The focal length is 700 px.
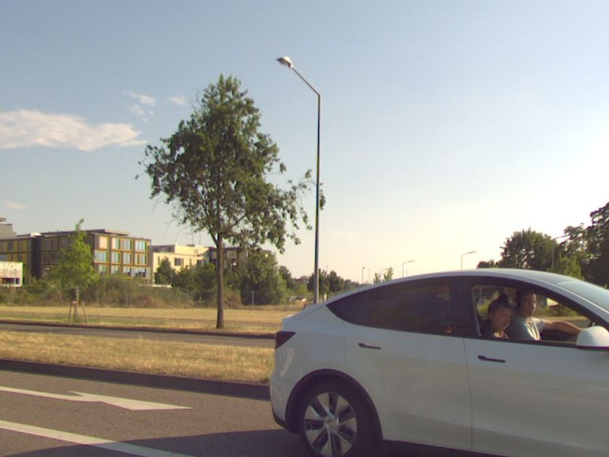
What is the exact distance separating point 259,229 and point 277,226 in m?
2.90

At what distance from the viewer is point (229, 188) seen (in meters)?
32.6

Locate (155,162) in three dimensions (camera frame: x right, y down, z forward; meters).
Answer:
(-6.75, -2.88, 31.99)

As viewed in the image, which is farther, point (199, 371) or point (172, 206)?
point (172, 206)

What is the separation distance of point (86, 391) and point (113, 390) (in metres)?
0.36

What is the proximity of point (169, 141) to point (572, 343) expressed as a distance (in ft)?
98.1

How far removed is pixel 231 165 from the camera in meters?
29.5

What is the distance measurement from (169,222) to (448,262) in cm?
2708

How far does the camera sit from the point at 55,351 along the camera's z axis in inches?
546

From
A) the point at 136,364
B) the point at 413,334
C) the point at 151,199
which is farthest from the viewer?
the point at 151,199

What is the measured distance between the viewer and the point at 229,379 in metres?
9.60

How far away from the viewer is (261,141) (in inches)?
1193

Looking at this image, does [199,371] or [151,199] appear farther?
[151,199]

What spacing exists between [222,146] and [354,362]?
24.0m

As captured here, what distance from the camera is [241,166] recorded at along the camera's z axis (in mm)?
31098

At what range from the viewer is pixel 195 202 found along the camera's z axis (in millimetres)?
32562

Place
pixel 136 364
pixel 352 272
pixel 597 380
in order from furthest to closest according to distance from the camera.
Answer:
pixel 136 364
pixel 352 272
pixel 597 380

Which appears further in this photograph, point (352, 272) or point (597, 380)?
point (352, 272)

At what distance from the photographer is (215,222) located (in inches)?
1195

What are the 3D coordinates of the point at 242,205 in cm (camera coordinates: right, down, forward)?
(-284, -102, 3240)

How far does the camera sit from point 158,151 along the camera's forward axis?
28.7 metres

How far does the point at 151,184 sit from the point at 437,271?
27021 mm

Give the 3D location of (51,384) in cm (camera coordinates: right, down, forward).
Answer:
(-377, 227, 1027)
